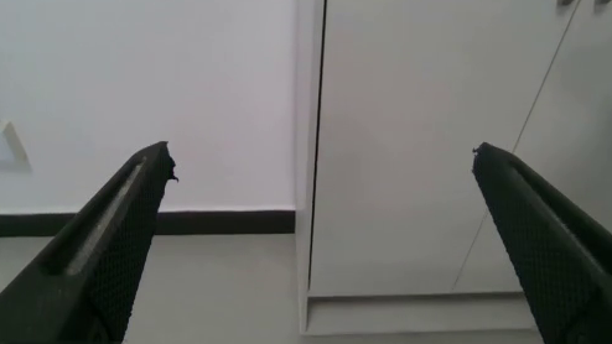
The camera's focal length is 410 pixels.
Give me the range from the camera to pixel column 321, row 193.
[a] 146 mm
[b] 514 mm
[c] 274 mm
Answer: b
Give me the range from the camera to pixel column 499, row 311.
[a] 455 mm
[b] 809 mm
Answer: b
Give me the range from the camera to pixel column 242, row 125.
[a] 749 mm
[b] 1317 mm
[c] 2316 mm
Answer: a
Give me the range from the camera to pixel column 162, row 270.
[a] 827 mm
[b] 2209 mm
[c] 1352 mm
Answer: a
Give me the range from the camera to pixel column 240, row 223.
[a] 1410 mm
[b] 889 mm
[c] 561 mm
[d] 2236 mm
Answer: b
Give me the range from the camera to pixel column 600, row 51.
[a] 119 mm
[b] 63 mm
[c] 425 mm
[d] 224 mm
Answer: c
